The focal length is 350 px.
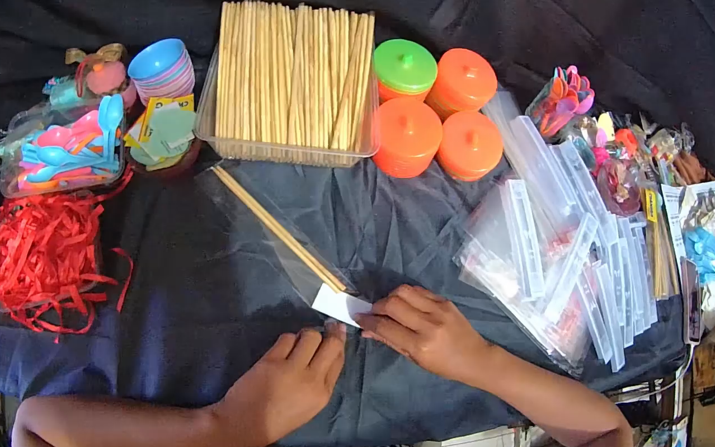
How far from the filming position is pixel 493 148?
0.39 meters

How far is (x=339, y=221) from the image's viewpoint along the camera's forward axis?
1.257ft

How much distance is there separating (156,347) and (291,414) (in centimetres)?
15.8

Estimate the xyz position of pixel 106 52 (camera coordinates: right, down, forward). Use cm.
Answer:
(-28.9, -20.8, 29.2)

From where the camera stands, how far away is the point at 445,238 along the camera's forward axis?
393 millimetres

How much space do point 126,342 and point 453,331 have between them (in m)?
0.33

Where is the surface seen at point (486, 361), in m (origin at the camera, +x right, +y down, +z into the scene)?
(0.129, 0.132, 0.301)

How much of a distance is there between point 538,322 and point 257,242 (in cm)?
35.0

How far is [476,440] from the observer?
3.161ft

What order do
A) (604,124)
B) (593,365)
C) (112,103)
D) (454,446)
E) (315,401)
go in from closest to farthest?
(315,401)
(112,103)
(593,365)
(604,124)
(454,446)

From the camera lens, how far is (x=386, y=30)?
0.40 m

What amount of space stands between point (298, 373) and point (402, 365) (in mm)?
123

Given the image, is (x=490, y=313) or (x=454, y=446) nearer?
(x=490, y=313)

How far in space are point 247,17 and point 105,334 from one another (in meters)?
0.40

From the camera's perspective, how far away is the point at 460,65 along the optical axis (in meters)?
0.39

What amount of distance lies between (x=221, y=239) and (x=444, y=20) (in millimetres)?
385

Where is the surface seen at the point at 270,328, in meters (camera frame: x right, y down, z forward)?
(-0.086, 0.107, 0.331)

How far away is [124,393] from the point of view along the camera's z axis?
258 millimetres

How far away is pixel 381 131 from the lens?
37.4 cm

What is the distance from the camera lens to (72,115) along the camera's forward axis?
335mm

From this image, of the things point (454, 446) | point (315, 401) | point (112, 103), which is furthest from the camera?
point (454, 446)

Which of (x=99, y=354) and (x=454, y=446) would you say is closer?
(x=99, y=354)

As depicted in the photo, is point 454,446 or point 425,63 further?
point 454,446
